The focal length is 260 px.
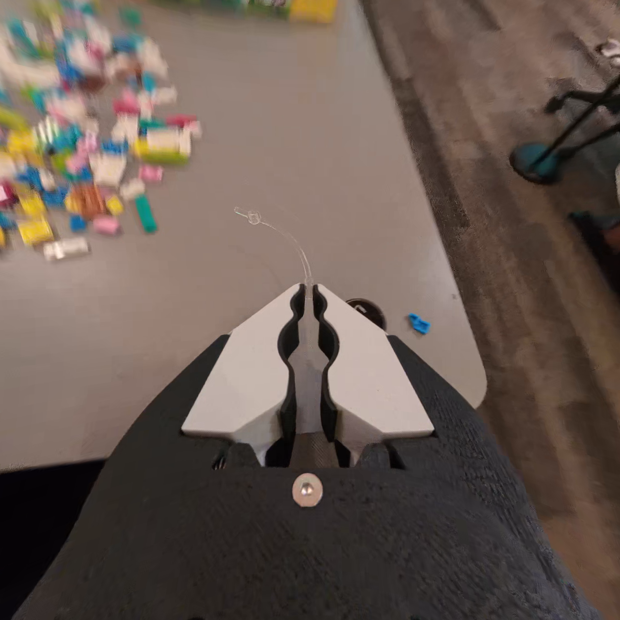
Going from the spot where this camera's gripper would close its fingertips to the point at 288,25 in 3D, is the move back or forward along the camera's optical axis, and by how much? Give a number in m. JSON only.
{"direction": "forward", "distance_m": 0.148}

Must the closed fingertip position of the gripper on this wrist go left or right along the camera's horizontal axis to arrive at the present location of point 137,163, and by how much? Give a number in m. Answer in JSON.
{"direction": "left", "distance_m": 0.140}

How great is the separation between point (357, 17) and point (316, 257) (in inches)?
13.58

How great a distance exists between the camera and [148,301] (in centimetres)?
17.0

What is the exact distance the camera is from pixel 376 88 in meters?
0.267

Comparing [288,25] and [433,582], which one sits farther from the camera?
[288,25]

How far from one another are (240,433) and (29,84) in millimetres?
373

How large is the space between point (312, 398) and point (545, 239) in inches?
55.45

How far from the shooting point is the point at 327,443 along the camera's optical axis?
0.175 meters

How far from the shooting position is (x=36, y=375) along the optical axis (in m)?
0.149

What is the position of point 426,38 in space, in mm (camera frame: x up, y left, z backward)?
(1664, -711, -1593)

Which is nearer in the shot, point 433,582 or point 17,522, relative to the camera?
point 433,582

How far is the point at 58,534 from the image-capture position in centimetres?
19.6

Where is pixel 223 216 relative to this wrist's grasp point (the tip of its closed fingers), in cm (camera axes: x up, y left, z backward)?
(5.8, 6.6, -4.5)

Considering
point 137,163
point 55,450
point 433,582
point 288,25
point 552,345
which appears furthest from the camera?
point 552,345

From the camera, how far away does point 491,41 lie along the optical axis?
1627mm

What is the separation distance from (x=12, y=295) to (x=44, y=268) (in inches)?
0.91

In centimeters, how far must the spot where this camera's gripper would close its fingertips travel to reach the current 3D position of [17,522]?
26.9

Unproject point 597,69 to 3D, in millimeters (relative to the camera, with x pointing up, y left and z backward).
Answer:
(1468, -1755, -1588)

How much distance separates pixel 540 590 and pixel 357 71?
380mm

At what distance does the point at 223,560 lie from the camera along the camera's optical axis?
4.2 centimetres

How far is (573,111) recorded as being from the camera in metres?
1.420

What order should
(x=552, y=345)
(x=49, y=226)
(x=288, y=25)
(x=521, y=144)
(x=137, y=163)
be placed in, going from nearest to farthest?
(x=49, y=226) → (x=137, y=163) → (x=288, y=25) → (x=552, y=345) → (x=521, y=144)

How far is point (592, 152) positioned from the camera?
4.300 ft

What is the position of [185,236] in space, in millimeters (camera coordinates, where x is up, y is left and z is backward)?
(54, 91, -190)

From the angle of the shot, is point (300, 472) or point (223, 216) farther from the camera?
point (223, 216)

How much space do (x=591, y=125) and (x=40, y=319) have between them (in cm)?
226.9
